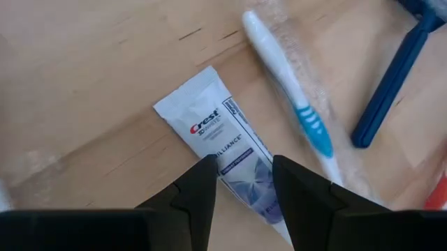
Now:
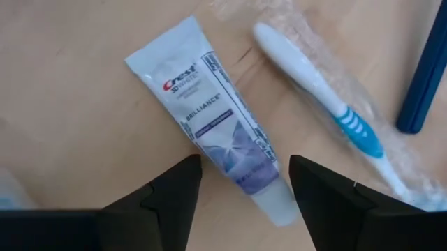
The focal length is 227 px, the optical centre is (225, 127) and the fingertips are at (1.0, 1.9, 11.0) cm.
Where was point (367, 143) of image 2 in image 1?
[320, 140]
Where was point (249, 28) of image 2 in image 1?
[240, 13]
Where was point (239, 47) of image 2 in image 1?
[226, 27]
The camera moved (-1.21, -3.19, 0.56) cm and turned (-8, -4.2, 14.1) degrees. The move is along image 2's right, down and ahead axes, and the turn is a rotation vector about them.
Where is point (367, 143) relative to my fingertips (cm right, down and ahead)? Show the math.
Same point in image 1: (320, 140)
Lens distortion: small
With the camera's turn undone = (320, 140) rotated by (8, 4.2, -14.1) degrees = (337, 82)
Shift in y = 82 − 143 = -61 px
Pixels from centre = 82 − 127 = -45 px
Depth = (focal length × move down − pixels from centre × move ahead) / shift = (227 × (-3.19) − (-45) × 0.56) / (-61) = (-724.13 − (-25.2)) / (-61) = -698.93 / (-61) = 11.5 cm
Right of the camera = (x − centre x) × depth / focal length = (367 − 225) × 11.5 / 227 = 7.2 cm
Down from the camera = (y − centre y) × depth / focal length = (143 − 127) × 11.5 / 227 = 0.8 cm
Offset = (right, down, depth) − fingertips = (7.2, 0.8, 11.5) − (1.0, 1.9, 11.0) = (6.2, -1.1, 0.5) cm
If I closed now, would that point be between the fingertips? no
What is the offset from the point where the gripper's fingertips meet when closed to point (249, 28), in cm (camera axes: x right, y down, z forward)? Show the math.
Same point in image 1: (240, 13)
Lens distortion: small
With the camera's turn undone = (240, 13) rotated by (8, 4.2, -14.1) degrees = (224, -33)
Shift in y = -33 − 28 = -61 px
Pixels from centre = -33 − 127 = -160 px
Depth = (focal length × move down − pixels from centre × move ahead) / shift = (227 × (-3.19) − (-160) × 0.56) / (-61) = (-724.13 − (-89.6)) / (-61) = -634.53 / (-61) = 10.4 cm
Right of the camera = (x − centre x) × depth / focal length = (249 − 225) × 10.4 / 227 = 1.1 cm
Down from the camera = (y − centre y) × depth / focal length = (28 − 127) × 10.4 / 227 = -4.5 cm
Offset = (right, down, depth) − fingertips = (1.1, -4.5, 10.4) − (1.0, 1.9, 11.0) = (0.1, -6.4, -0.6) cm
If I closed now, would that point be between the fingertips? no
